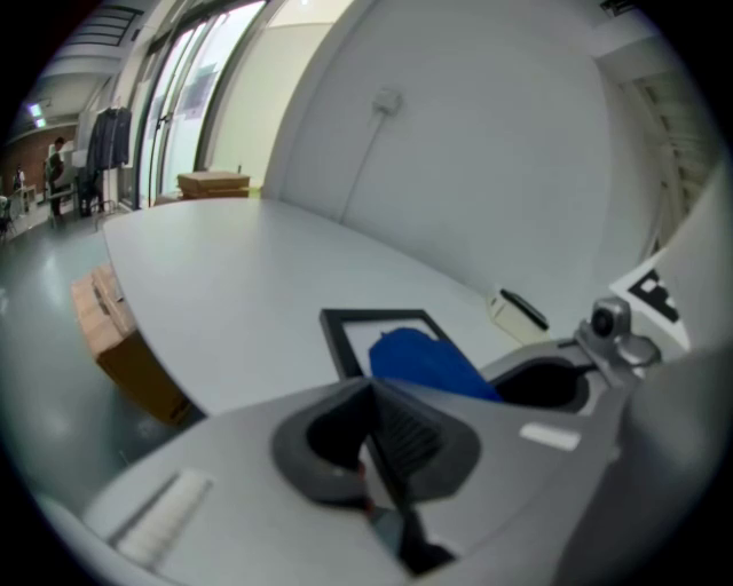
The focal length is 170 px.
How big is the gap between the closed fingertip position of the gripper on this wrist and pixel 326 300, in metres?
0.12

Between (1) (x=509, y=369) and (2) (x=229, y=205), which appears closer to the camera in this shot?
(1) (x=509, y=369)

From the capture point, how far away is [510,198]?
487 mm

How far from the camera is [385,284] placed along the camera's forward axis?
303 mm

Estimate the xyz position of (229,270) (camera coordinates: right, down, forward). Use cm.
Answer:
(-16.5, -2.7, 17.2)

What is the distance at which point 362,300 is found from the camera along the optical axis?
229mm

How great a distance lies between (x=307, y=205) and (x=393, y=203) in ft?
1.10

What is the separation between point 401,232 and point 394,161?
0.846 ft

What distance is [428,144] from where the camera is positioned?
47.1 centimetres

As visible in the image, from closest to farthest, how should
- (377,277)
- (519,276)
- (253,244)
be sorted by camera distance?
(253,244), (377,277), (519,276)

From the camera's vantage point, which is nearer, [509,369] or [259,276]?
[509,369]

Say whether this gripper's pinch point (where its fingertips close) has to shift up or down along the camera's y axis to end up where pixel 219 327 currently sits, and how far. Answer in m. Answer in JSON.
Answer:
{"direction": "up", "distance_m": 0.025}

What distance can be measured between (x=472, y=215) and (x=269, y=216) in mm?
656

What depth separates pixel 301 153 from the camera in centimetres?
53.4

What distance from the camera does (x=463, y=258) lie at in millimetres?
600

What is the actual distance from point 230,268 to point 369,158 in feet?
1.95

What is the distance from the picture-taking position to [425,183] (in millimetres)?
530

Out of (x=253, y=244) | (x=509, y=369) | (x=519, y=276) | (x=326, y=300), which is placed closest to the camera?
(x=509, y=369)

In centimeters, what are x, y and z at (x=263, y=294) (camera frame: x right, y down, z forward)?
(-10.9, 0.2, 16.5)

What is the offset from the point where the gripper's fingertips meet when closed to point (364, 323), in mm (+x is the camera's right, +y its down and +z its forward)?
(-12, -22, 66)

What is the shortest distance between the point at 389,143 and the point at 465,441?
72.9 centimetres

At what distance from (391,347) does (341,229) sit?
0.52 metres

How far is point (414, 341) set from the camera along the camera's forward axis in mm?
100

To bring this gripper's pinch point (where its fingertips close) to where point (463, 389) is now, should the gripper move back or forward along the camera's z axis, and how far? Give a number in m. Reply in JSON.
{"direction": "back", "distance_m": 0.034}

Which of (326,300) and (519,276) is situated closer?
(326,300)

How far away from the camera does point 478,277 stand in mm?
612

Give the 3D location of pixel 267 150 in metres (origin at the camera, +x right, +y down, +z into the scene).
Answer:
(-0.625, -0.886, 0.799)
